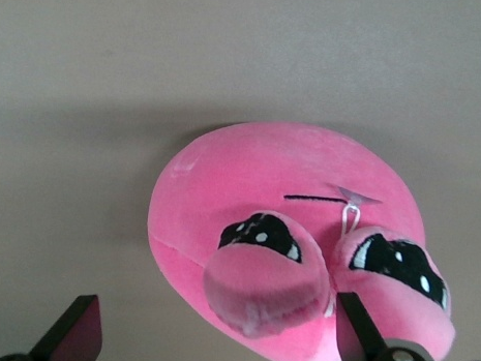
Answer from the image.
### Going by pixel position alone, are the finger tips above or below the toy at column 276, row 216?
Below.

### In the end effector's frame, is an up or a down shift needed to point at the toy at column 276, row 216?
Up.

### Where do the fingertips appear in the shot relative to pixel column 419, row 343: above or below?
Above.

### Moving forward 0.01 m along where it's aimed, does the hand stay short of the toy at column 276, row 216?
Yes.

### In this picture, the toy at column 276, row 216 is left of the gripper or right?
Right.

